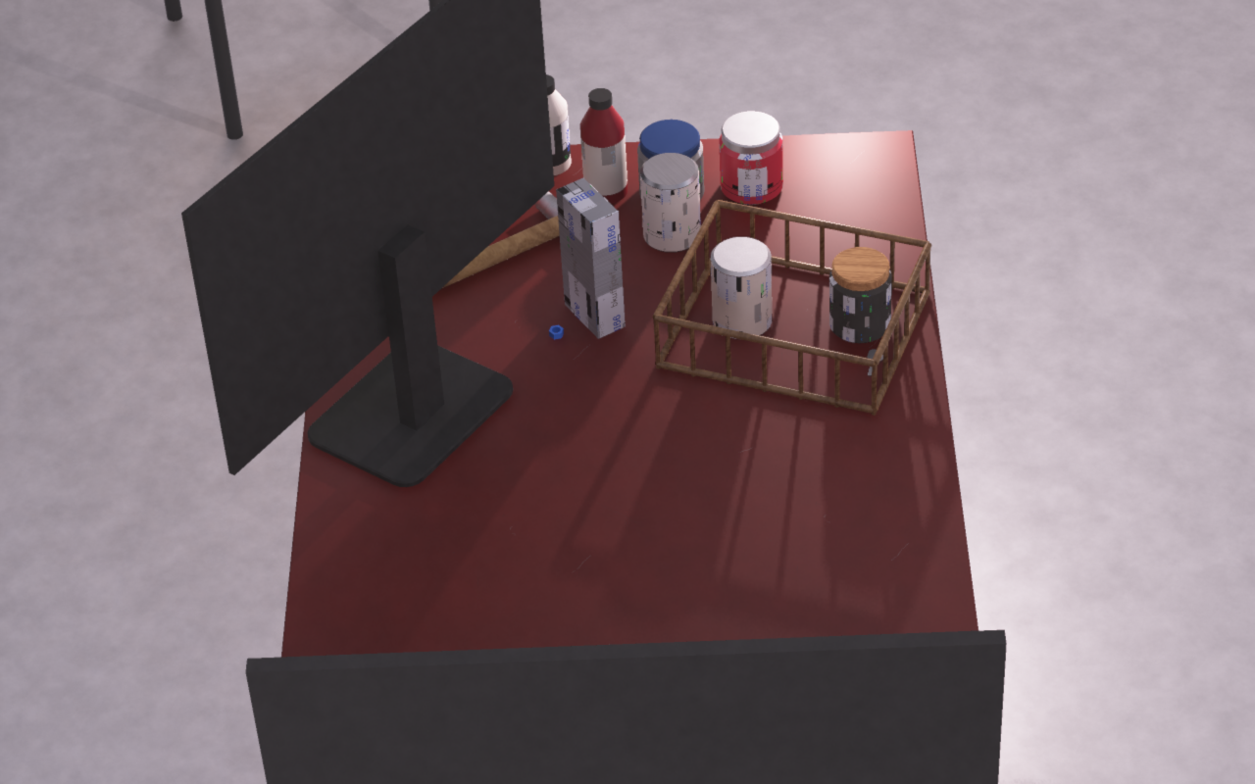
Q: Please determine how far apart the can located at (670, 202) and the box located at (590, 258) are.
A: Straight line: 0.19 meters.
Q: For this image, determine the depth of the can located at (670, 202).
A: Close to 3.82 meters.
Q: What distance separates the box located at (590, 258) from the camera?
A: Close to 3.68 meters.
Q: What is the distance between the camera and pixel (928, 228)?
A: The depth is 4.91 meters.
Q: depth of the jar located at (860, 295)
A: Around 3.68 meters.
